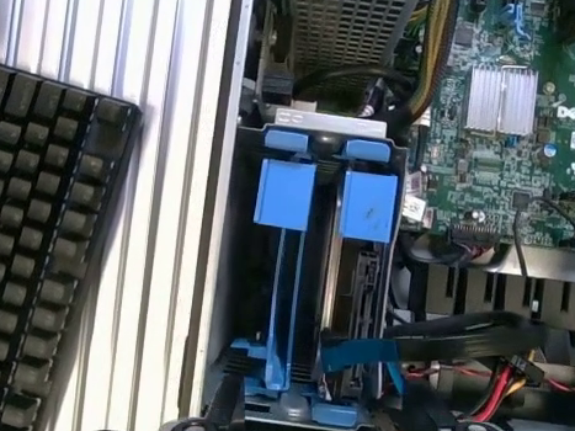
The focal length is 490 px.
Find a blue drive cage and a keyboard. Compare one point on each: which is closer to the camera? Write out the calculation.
Blue drive cage: pixel (321, 192), depth ≈ 21.7 cm
Keyboard: pixel (21, 186), depth ≈ 32.1 cm
Compare the depths: 21.7 < 32.1
Answer: blue drive cage
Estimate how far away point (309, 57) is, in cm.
26.5
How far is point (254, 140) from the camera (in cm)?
19.9
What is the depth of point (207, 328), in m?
0.18
